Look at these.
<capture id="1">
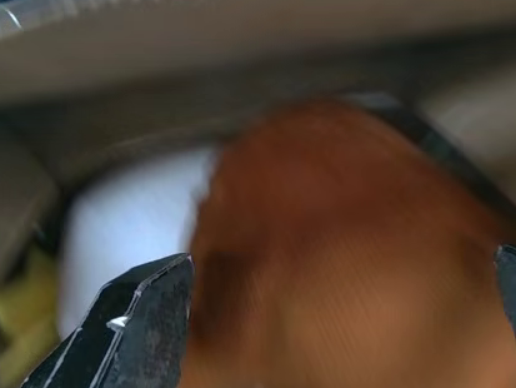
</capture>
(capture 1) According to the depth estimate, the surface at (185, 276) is 10.0 centimeters from the camera.
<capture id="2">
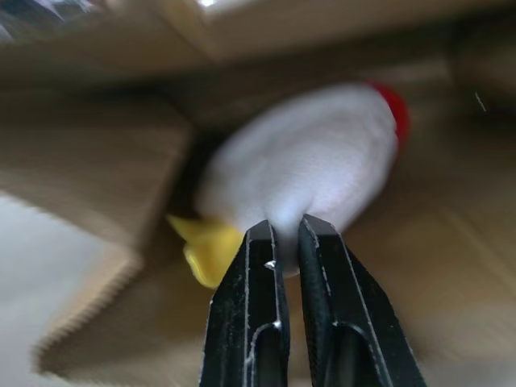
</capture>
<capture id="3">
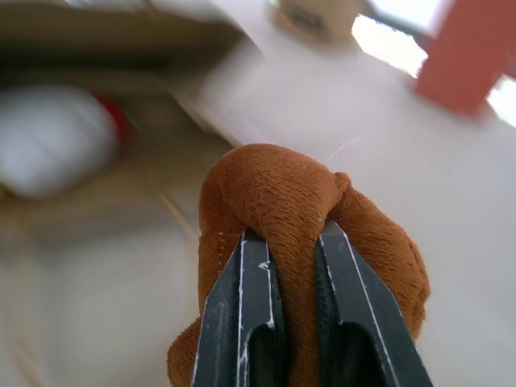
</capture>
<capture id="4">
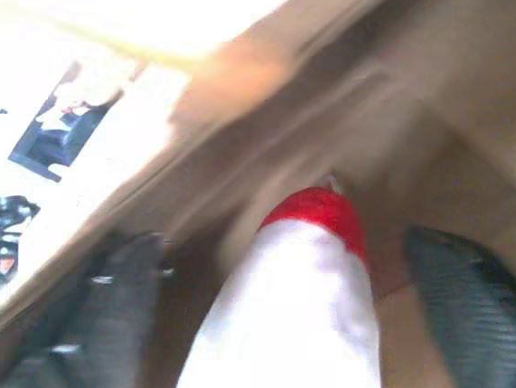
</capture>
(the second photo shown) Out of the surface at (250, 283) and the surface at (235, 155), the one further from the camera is the surface at (235, 155).
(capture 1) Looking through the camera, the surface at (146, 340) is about 7.8 centimeters away.
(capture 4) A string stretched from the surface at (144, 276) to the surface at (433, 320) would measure 7.0 centimeters.
